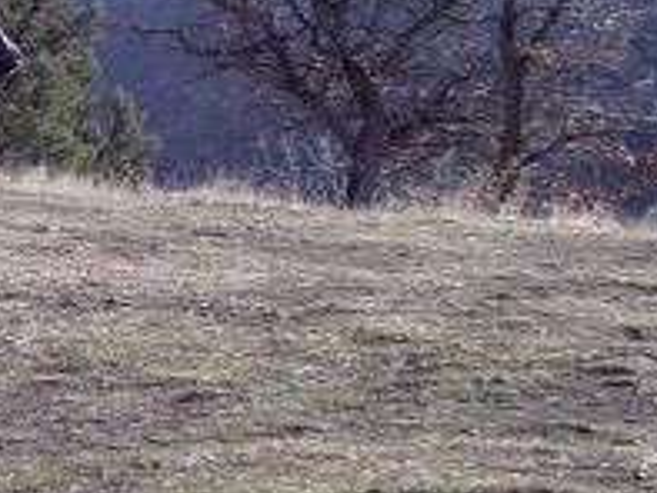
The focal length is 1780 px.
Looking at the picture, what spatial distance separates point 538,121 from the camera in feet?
84.0

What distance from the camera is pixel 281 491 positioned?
5.53m

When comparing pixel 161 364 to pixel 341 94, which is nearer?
pixel 161 364

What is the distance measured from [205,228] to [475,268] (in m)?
2.01

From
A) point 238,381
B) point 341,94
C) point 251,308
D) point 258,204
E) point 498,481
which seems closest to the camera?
point 498,481

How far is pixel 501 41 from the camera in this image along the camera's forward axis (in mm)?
24655

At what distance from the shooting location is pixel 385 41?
2645 centimetres

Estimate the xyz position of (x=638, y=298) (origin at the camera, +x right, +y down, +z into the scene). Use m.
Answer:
(1.66, 0.28, 10.08)

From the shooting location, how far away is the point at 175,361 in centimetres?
766

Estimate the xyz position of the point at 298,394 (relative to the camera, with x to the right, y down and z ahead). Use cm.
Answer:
(-12, 59, 718)

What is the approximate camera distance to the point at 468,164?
1116 inches

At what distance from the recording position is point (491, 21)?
84.5 feet

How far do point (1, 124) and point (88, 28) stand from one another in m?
4.29

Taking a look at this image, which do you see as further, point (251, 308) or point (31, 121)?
point (31, 121)

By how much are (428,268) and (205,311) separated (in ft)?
7.93

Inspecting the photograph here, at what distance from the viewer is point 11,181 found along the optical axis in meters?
14.7

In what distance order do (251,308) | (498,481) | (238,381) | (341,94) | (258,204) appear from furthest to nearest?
1. (341,94)
2. (258,204)
3. (251,308)
4. (238,381)
5. (498,481)

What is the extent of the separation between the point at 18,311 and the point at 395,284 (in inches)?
98.6

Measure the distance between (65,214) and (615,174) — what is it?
696 inches

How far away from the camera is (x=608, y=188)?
27.2 m

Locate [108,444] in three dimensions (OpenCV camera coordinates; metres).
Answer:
(-0.77, 0.70, 6.25)

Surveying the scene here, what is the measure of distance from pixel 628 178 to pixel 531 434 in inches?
871
